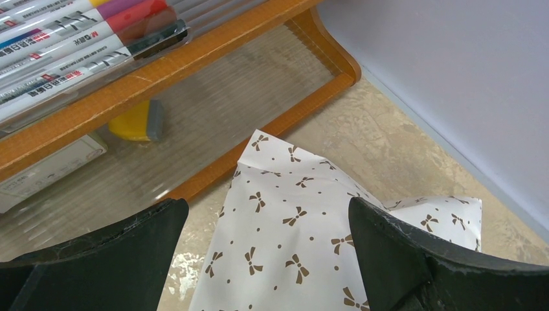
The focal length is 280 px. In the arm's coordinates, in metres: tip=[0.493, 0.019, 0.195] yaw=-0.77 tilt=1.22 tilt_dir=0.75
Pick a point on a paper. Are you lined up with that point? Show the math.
Paper: at (294, 243)
Spot straight below the gripper: (255, 222)
Offset right in the picture ≈ 0.026 m
Offset up in the picture ≈ -0.015 m
Picture right, in the arm's axes = (cos(yaw), sin(yaw)) = (cos(-0.77), sin(-0.77)) = (0.718, -0.696)
Picture up, in the arm's axes = (-sin(yaw), cos(yaw)) = (0.696, 0.718)
Move = offset right · picture right + offset up · picture up = 0.026 · (0.718, -0.696) + (-0.015) · (0.696, 0.718) = (0.008, -0.029) m
Goal = tip + move = (0.493, 0.019) + (0.008, -0.029) = (0.501, -0.010) m
Distance to move = √(0.008² + (-0.029)²) = 0.030 m
Lined up (within 0.02 m)? 0.030 ≥ 0.02, so no
